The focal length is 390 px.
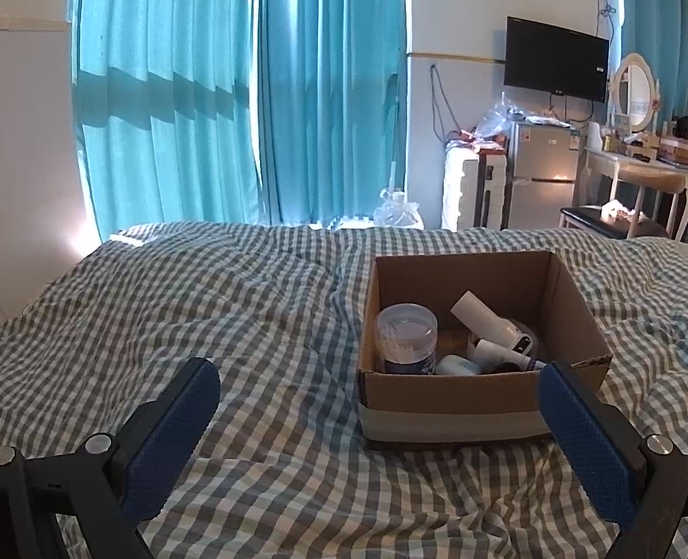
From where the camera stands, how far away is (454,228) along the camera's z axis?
2.042 metres

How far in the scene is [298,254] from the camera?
0.693 meters

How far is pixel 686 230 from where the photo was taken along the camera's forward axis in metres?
1.858

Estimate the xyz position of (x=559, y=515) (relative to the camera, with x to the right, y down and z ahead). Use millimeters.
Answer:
(177, 207, 249)

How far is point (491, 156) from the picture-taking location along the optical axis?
1.802 metres

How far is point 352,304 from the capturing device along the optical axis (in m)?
0.520

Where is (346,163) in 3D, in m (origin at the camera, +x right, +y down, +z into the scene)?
(0.012, -0.731, 2.392)

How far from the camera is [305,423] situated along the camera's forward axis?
32.7 cm

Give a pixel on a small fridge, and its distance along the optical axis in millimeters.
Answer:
[541, 154], 1815 millimeters

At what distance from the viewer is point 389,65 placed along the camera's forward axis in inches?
83.19

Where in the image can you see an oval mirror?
(635, 93)

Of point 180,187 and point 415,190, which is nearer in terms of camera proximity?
point 180,187

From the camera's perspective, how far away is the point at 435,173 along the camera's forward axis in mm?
2297

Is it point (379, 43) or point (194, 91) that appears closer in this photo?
point (194, 91)

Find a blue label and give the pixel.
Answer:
[411,366]

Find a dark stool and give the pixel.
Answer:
(608, 224)

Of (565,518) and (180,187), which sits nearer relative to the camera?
(565,518)

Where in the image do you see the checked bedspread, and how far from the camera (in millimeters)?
(279, 514), 209 millimeters

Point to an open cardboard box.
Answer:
[456,404]

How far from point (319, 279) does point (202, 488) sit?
0.409 m

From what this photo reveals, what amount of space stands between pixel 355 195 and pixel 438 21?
4.080 feet

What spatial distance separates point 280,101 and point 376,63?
636mm

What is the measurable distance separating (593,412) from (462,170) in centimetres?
195.4
